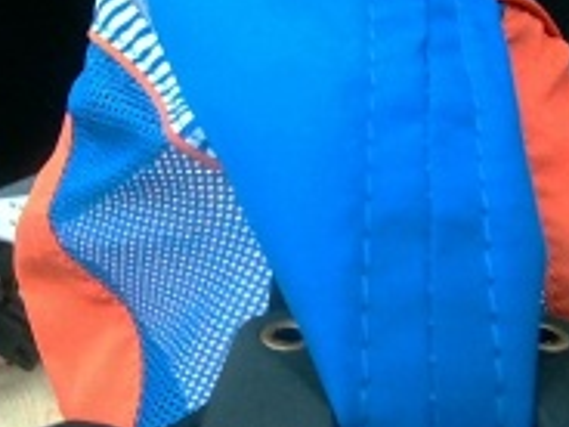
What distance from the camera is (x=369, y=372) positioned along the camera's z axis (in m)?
0.07

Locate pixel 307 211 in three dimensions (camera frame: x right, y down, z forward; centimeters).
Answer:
(0.3, 0.0, 7.5)

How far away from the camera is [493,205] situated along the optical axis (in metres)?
0.07

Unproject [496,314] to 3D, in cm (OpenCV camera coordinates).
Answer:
(2.2, 1.0, 6.9)

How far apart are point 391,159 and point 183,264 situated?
0.07m

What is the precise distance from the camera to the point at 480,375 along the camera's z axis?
0.220ft

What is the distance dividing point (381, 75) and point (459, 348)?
0.03 meters

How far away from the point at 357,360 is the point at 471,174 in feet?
0.08

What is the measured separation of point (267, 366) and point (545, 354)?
32 mm

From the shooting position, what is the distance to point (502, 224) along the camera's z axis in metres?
0.07

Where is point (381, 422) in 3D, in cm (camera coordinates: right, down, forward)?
(1.0, 2.1, 6.7)

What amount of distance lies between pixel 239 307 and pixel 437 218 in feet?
0.22

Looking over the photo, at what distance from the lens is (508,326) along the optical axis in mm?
68

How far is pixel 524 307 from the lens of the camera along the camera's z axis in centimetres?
7.0

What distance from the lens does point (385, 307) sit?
69mm

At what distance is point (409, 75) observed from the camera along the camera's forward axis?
0.08 metres

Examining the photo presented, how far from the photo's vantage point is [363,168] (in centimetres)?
7.3
